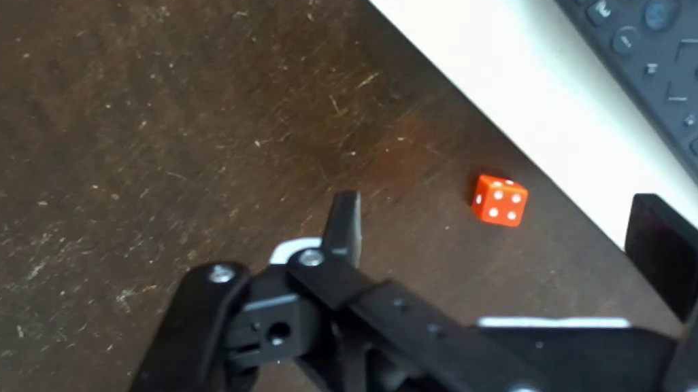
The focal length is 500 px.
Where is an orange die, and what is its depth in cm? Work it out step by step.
Location: (500, 200)
Edge pixels: (473, 196), (525, 207)
Size in the image = √((525 − 473)² + (207 − 196)²) = 53 px
Physical size ≈ 2.0 cm
Distance = focal length × physical size / size in the image = 500 × 2.0 / 53 = 18.9 cm
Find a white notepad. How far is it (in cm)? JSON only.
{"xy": [469, 40], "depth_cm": 18.6}
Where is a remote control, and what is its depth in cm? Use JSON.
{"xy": [679, 60], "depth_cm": 16.8}
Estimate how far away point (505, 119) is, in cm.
19.4
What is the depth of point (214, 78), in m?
0.18
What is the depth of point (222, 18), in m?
0.18
